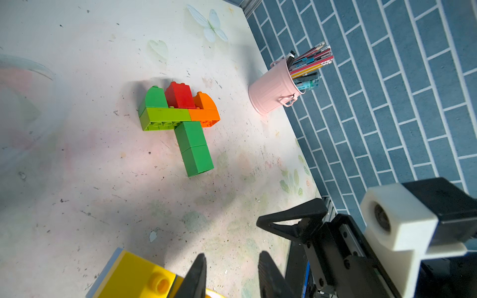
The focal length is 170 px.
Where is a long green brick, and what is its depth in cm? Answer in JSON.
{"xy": [189, 131], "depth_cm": 25.8}
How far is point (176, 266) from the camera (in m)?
0.229
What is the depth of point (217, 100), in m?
0.366
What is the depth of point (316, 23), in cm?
51.7
